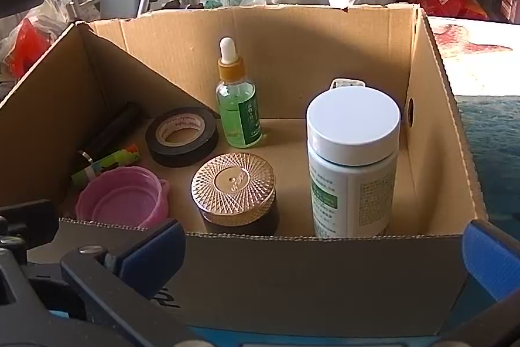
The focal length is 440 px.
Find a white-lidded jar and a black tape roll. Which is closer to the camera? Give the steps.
White-lidded jar: pixel (353, 123), depth ≈ 23.3 cm
Black tape roll: pixel (184, 118), depth ≈ 39.4 cm
Depths: 23.3 < 39.4
Closer to the camera: white-lidded jar
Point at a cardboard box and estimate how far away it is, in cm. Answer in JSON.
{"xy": [396, 285], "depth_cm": 19.3}
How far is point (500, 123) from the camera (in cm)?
40.1
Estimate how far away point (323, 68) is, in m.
0.38
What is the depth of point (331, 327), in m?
0.23
